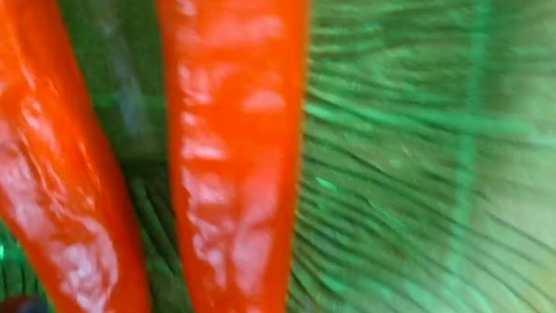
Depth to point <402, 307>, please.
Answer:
7.7 inches.
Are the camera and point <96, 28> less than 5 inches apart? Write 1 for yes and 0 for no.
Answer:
0
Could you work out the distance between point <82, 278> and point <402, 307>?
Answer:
Roughly 2.8 inches in a straight line.
